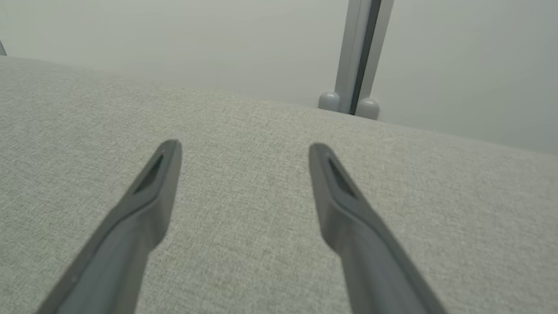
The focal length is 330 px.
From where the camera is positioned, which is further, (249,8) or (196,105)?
(249,8)

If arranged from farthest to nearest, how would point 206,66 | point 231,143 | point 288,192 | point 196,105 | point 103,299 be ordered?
1. point 206,66
2. point 196,105
3. point 231,143
4. point 288,192
5. point 103,299

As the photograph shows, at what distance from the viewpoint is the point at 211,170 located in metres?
0.235

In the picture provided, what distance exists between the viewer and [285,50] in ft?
1.919

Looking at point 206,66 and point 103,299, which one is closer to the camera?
point 103,299

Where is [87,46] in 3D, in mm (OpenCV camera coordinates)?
(-463, -269, 729)

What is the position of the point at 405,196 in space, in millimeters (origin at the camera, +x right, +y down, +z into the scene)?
(85, 26, 230)

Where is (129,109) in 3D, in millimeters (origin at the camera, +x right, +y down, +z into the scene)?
(-147, -47, 306)

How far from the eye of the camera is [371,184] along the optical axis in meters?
0.237

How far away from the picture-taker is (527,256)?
7.82 inches

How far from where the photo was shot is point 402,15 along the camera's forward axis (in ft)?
1.642

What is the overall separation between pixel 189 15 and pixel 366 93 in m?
0.367

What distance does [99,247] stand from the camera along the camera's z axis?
65 mm

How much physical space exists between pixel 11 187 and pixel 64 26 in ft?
2.284

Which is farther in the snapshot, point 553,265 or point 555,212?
point 555,212

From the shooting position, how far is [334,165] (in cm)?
9.8

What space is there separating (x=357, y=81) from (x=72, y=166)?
0.496 meters

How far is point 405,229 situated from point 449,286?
38mm

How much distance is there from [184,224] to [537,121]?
575 millimetres

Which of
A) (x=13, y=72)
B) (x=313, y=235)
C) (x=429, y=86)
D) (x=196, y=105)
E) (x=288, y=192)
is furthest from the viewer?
(x=429, y=86)

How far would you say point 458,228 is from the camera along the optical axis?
0.693 ft

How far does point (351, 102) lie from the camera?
0.620 metres
